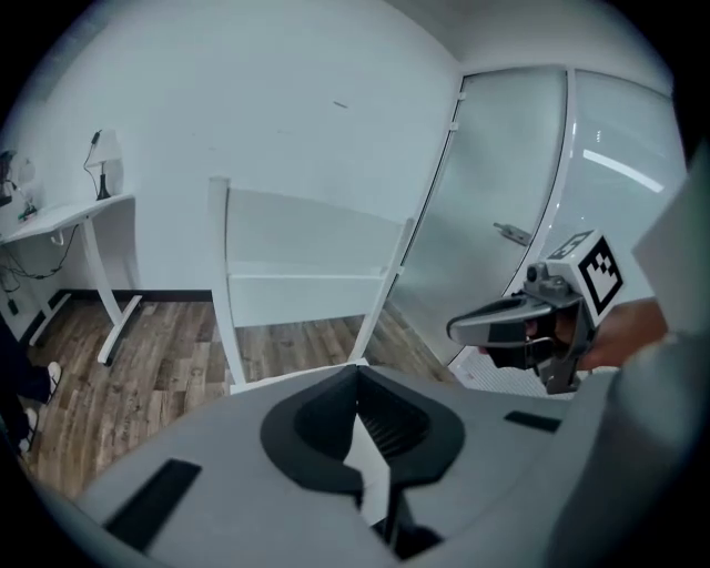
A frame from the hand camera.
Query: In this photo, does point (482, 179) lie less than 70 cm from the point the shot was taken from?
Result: no
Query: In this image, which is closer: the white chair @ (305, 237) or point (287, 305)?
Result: I'd say the white chair @ (305, 237).
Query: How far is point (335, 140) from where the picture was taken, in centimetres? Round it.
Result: It's about 88 cm away.
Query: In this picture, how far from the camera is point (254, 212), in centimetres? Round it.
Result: Around 21 cm.
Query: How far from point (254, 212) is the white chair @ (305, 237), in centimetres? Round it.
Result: It's about 9 cm.
